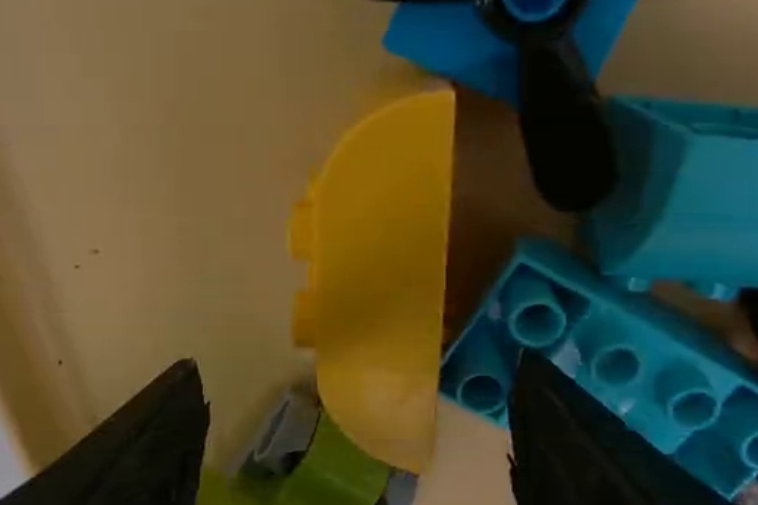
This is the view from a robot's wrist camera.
Would shifting the gripper to the left, as the camera sees it, shrink its sideways misalignment with the blue brick near (620, 364)?
No
If one sentence says the blue brick near (620, 364) is not left of centre and another says the blue brick near (620, 364) is not right of centre, which sentence is correct, the second or the first?
The first
